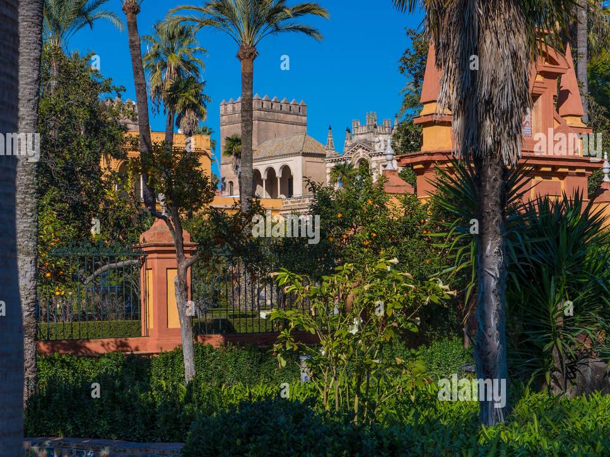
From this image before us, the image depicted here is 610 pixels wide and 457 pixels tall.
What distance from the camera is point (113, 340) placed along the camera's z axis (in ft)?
45.0

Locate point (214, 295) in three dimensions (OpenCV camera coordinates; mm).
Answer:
(-1661, 1242, 15197)

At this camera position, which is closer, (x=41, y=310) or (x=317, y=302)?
(x=317, y=302)

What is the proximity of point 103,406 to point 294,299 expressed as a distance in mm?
7261

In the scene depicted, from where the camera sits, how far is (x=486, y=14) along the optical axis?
8554 mm

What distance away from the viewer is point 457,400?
9.48m

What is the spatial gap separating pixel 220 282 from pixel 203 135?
39.8m

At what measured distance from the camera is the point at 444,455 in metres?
5.54

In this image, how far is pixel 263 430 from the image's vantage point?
20.1 feet

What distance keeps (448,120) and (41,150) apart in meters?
12.3

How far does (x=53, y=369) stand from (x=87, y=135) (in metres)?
14.5

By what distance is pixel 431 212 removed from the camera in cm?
1595

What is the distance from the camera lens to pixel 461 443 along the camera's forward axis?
21.6 ft

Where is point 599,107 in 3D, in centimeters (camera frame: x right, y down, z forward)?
(1563, -642, 4465)

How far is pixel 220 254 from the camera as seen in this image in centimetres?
1474

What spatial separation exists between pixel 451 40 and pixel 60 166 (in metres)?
17.8

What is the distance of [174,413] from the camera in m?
8.76

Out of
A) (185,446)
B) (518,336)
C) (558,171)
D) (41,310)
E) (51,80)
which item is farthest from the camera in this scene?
(51,80)

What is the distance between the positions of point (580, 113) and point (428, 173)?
6643 millimetres

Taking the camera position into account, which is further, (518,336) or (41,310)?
(41,310)

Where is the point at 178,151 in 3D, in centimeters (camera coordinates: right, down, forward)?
(-185, -112, 1208)

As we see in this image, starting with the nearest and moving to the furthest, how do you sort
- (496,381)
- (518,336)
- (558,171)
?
(496,381)
(518,336)
(558,171)

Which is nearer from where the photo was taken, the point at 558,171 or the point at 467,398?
the point at 467,398
